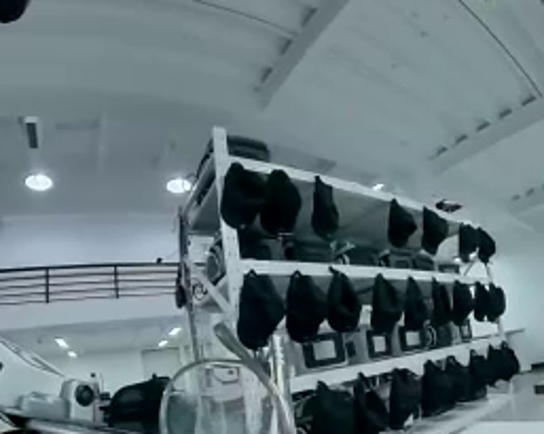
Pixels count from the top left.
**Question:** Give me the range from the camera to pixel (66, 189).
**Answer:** around 5.42 m

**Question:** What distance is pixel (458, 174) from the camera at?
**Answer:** around 3.41 m

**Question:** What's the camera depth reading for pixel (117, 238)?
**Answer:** around 6.41 m

